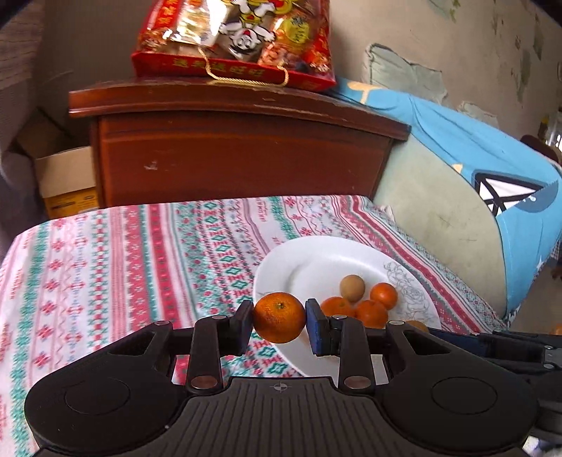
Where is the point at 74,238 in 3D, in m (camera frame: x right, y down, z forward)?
(-0.234, -0.005, 0.228)

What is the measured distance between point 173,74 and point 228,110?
0.846 ft

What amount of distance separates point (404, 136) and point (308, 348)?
15.06 inches

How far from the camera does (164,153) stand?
0.267m

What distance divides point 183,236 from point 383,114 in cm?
37.0

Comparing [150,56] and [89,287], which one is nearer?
[89,287]

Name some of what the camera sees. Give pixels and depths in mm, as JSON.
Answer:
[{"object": "wooden cabinet", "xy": [239, 155], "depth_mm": 310}, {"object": "red snack bag", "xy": [235, 39], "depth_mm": 357}, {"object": "orange mandarin", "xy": [279, 316], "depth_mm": 139}, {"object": "white plate", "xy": [302, 260], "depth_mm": 289}]

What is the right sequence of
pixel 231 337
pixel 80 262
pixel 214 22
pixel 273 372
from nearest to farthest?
1. pixel 231 337
2. pixel 273 372
3. pixel 80 262
4. pixel 214 22

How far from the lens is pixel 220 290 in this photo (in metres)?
0.236

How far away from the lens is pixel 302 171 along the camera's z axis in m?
0.367

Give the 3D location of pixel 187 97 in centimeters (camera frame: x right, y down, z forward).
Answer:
(-9.7, -15.0, 22.8)

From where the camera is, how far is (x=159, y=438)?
0.124 feet

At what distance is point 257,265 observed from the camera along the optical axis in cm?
27.3

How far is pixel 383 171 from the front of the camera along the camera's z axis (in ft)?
1.488

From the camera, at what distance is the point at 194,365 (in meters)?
0.068

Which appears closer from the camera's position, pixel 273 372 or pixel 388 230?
pixel 273 372

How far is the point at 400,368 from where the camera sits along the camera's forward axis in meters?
0.067

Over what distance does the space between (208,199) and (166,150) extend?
0.087m
